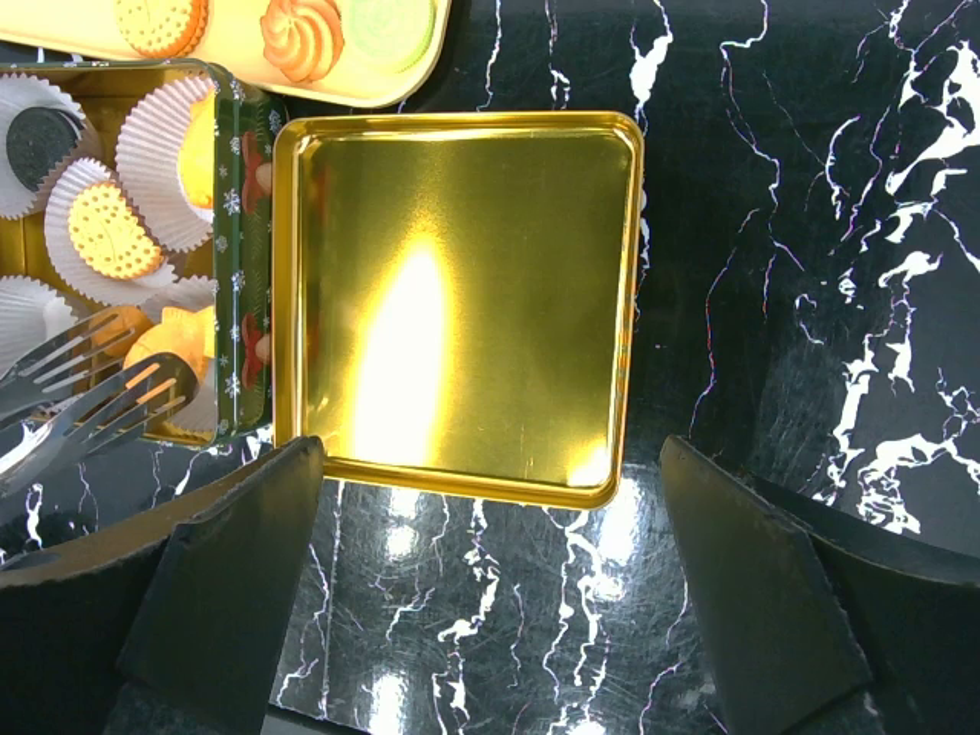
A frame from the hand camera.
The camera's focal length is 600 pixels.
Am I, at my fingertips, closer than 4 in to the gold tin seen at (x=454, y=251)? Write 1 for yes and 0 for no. 0
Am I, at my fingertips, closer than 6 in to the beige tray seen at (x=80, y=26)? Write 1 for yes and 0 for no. 0
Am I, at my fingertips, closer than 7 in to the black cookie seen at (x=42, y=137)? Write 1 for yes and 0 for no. 0
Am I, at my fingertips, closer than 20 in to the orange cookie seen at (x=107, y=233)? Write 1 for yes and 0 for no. 1
